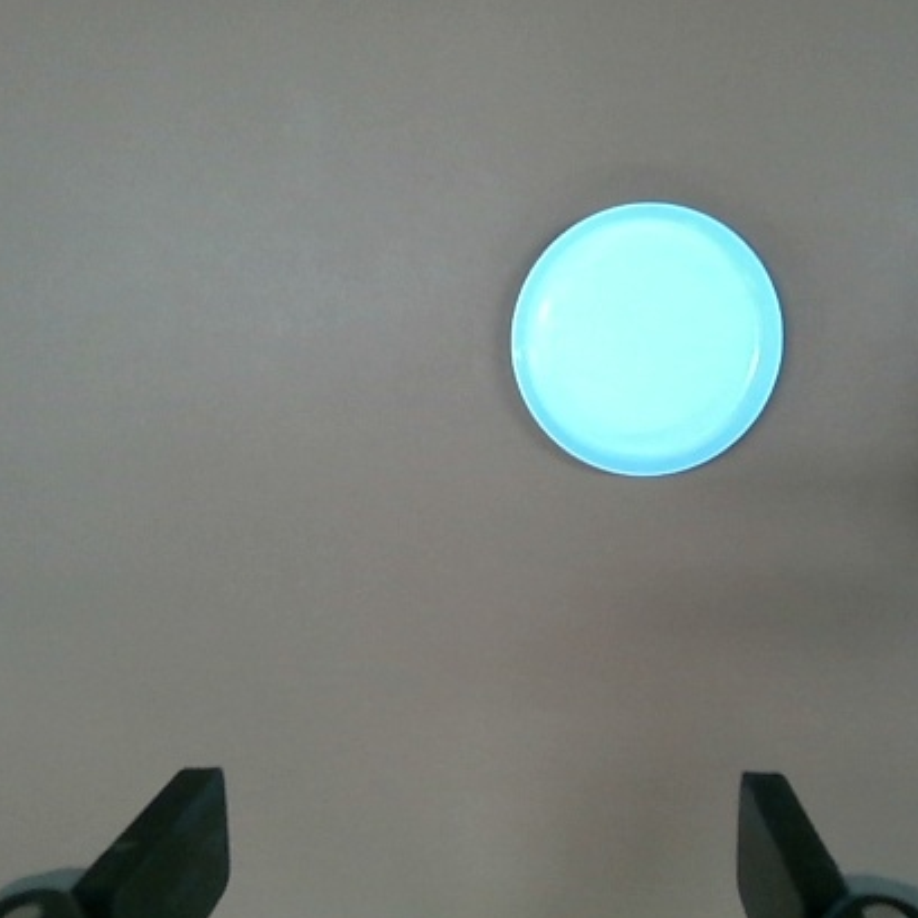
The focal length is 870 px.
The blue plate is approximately 18.5 cm in width.
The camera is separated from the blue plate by 60.8 cm.
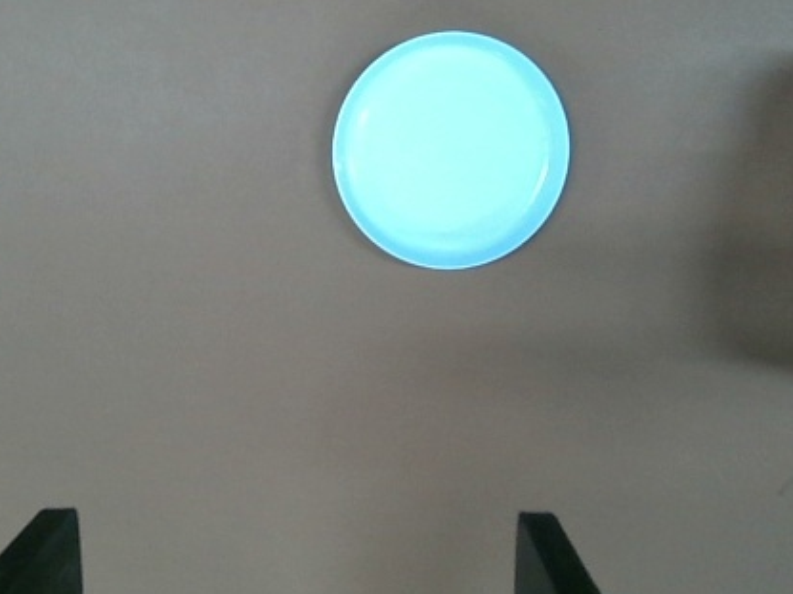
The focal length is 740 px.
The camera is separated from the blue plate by 59.2 cm.
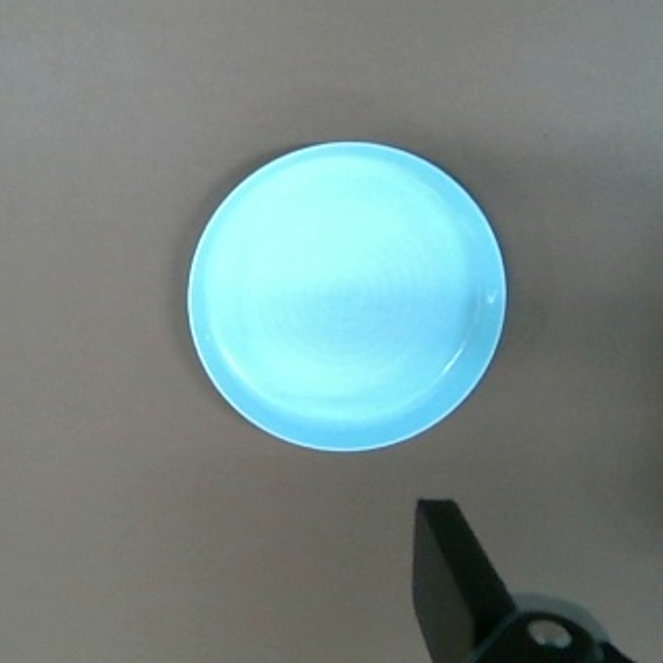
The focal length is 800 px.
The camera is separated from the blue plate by 47.8 cm.
